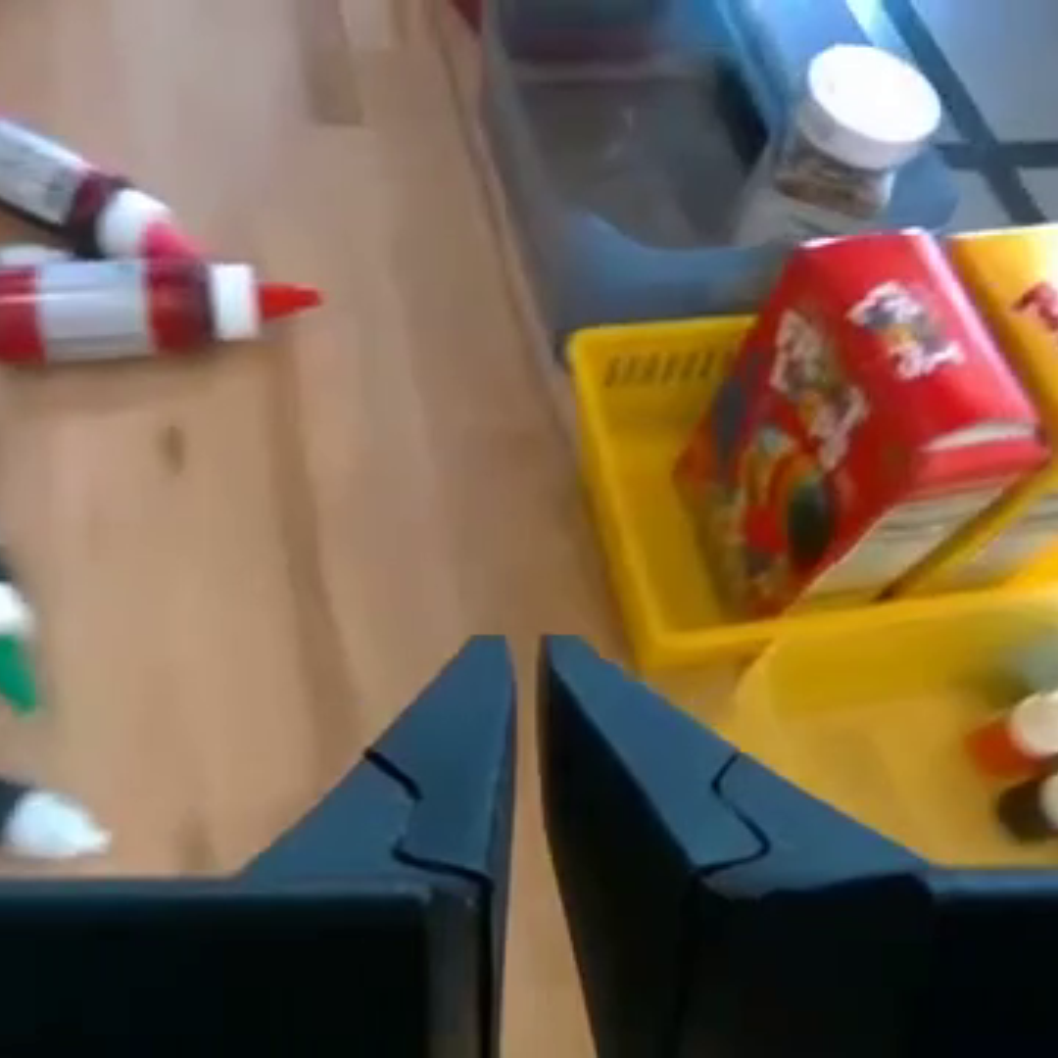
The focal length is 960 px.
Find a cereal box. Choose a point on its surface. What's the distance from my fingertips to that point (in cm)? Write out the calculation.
Where the fingertips would meet: pixel (545, 684), depth ≈ 10.9 cm
Cereal box: pixel (865, 439), depth ≈ 24.2 cm
Ahead = object depth - fingertip depth = 24.2 - 10.9 = 13.3 cm
Right of the fingertips ≈ 9.5 cm
Down from the fingertips ≈ -3.9 cm
Distance = √(ahead² + right² + down²) = √(13.3² + 9.5² + (-3.9)²) = 16.8 cm
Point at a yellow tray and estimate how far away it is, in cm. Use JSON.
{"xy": [645, 365], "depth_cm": 33.0}
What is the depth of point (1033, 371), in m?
0.239
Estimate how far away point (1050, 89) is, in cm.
191.8
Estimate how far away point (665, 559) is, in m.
0.342
